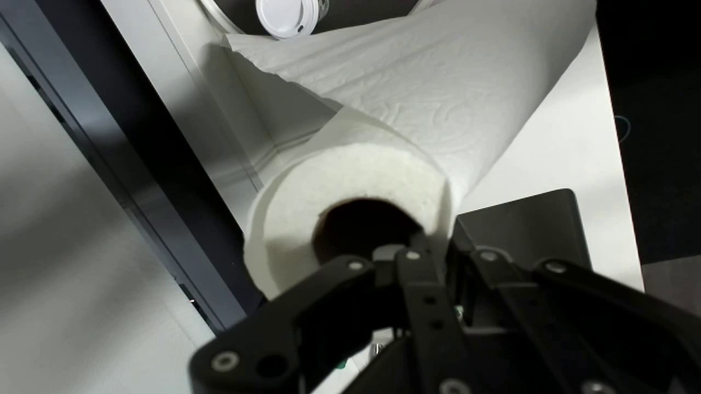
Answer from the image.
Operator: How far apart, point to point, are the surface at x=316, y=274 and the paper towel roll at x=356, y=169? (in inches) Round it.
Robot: About 2 in
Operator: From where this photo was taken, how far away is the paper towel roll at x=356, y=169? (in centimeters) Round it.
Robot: About 15 cm
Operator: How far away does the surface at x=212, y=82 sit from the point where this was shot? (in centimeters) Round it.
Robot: About 73 cm
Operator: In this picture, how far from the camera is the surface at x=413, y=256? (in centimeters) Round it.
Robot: About 13 cm
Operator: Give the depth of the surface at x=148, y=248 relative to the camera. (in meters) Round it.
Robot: About 0.57 m
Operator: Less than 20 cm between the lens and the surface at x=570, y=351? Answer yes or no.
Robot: Yes
